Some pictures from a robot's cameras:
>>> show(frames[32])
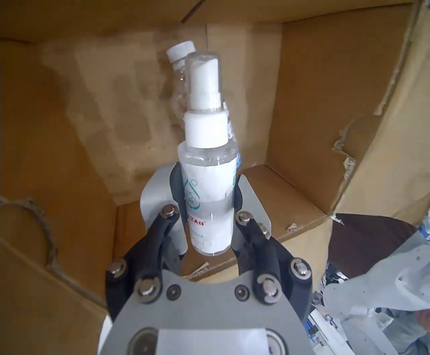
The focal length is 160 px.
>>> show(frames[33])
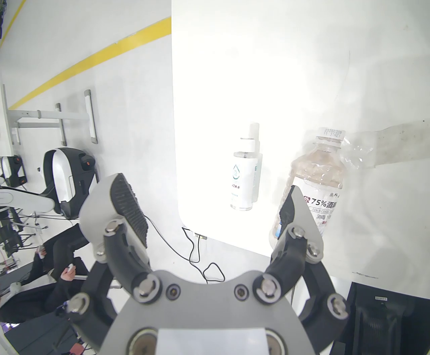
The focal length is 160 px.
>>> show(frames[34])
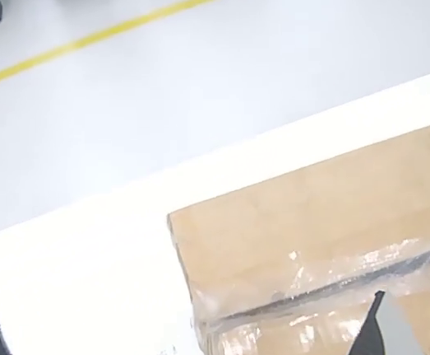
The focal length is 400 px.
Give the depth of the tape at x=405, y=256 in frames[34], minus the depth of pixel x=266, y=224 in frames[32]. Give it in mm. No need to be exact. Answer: 190 mm.
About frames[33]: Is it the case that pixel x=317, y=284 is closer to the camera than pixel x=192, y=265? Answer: Yes.
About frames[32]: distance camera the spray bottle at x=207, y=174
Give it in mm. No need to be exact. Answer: 99 mm.
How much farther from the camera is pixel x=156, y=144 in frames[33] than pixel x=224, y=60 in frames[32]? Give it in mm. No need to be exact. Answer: 987 mm.
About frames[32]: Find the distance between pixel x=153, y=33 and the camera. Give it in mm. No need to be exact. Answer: 164 mm.
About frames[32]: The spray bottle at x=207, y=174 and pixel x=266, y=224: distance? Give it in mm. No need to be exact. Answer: 45 mm.
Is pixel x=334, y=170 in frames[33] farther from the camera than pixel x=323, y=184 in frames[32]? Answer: No.
